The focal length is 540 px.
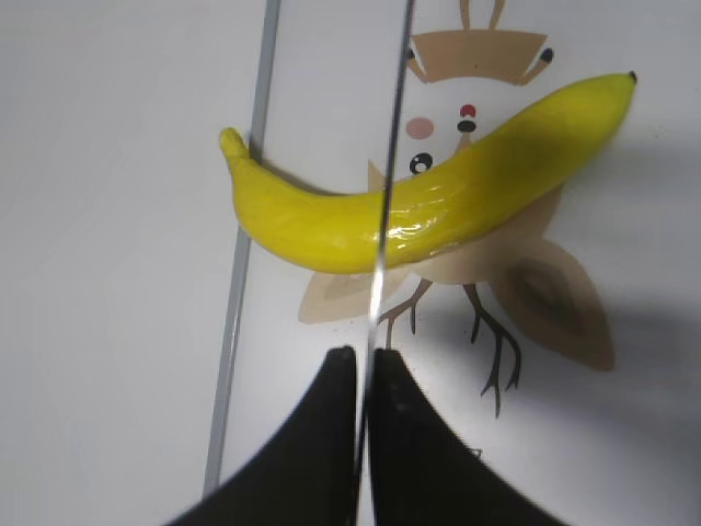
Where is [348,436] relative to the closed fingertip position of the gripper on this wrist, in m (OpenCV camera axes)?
(-0.003, -0.002, -0.035)

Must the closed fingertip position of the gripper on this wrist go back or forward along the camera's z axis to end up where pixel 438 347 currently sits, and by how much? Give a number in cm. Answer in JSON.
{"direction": "forward", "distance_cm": 12.4}

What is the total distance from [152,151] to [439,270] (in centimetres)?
17.2

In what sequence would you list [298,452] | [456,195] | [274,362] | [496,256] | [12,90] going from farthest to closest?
[12,90] → [274,362] → [496,256] → [456,195] → [298,452]

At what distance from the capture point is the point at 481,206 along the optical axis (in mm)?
212

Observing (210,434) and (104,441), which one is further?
(104,441)

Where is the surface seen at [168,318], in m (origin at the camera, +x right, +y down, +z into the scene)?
(-0.100, 0.038, 0.289)

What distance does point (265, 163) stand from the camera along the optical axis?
27.4cm

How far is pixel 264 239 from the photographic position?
24.2 cm

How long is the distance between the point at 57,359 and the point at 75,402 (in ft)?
0.09

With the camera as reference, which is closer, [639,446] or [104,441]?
[639,446]

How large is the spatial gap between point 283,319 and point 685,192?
186 millimetres

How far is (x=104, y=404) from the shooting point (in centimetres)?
29.6

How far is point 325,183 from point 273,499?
0.683 ft

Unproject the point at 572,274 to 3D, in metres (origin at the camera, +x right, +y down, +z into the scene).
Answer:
(0.094, 0.012, 0.232)

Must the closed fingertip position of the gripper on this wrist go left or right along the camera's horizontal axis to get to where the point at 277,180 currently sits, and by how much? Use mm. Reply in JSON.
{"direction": "left", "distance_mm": 37}

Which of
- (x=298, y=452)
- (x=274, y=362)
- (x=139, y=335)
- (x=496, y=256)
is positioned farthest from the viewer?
(x=139, y=335)

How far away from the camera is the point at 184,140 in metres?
0.29

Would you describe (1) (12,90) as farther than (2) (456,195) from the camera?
Yes

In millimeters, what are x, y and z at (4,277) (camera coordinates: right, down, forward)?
(-206, 18, 320)

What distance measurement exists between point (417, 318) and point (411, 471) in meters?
0.18

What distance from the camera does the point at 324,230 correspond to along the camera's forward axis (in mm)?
229

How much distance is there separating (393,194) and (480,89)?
6.9 cm

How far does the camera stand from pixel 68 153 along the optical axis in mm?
314

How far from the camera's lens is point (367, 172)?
25.9 centimetres

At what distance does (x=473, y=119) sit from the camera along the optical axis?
0.25 meters

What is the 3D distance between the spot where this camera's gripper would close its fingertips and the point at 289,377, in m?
0.15
